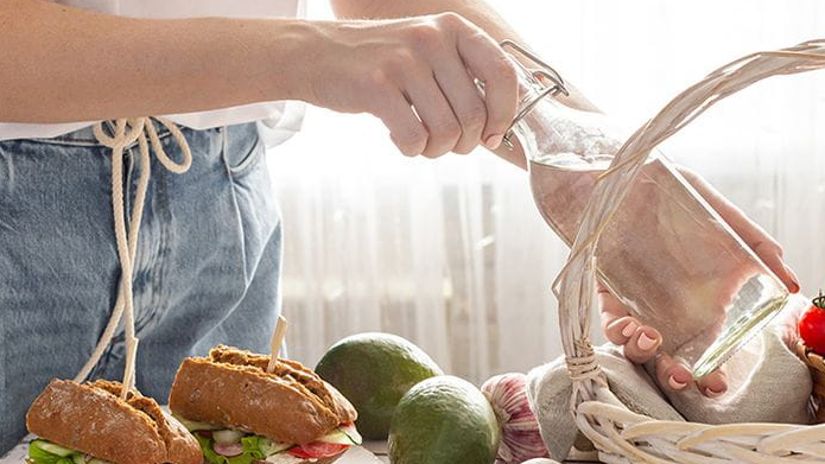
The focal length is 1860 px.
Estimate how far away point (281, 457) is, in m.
1.181
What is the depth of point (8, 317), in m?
1.300
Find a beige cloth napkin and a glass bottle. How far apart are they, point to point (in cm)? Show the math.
Beige cloth napkin: pixel (635, 387), depth ≈ 110.1 cm
Glass bottle: pixel (643, 229), depth ≈ 108.3 cm
Gap in the image plane ≈ 9.3 cm
Depth gap = 110.1 − 108.3 = 1.8 cm
Total distance = √(gap in the image plane² + depth gap²) = √(9.3² + 1.8²) = 9.5 cm
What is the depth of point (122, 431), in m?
1.128
